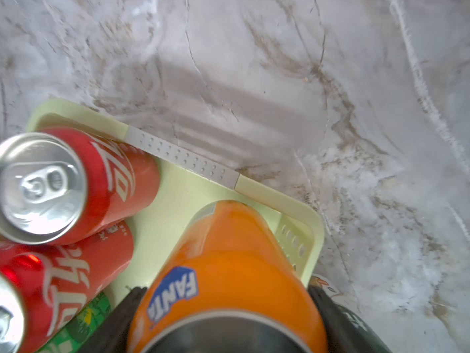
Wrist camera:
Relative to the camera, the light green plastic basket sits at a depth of 22.8 centimetres.
